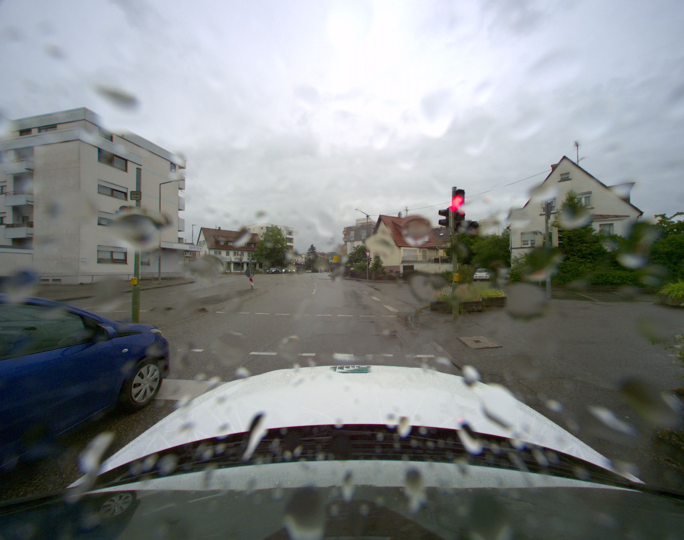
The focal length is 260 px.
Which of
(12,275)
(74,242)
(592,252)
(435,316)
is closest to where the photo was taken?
(435,316)

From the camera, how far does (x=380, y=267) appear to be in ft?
108

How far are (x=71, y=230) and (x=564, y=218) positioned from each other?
4014 cm

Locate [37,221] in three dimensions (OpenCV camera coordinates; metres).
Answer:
(-26.69, -3.98, 22.06)

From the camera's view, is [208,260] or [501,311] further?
[208,260]

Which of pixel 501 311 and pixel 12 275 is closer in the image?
pixel 501 311

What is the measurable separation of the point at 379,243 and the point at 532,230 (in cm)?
1891

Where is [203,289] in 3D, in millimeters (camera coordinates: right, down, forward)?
(-9913, 1437, 17634)

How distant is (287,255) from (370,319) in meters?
70.8

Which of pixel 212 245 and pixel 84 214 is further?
pixel 212 245

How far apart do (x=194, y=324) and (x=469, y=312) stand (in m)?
7.93

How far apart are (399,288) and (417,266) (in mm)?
13350

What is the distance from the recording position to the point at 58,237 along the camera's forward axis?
2153cm

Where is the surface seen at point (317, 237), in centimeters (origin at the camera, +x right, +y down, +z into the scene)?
(-722, -747, 6328)

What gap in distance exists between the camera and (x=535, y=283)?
835 inches

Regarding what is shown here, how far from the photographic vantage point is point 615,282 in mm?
18056

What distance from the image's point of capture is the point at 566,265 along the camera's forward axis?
1967 cm

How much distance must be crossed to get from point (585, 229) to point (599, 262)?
4036mm

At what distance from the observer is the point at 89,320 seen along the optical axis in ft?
7.74

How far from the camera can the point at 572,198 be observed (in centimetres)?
2050

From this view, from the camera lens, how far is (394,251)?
34.8m

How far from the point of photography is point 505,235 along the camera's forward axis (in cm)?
2966

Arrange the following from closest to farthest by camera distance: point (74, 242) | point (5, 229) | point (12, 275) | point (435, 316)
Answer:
1. point (435, 316)
2. point (12, 275)
3. point (74, 242)
4. point (5, 229)
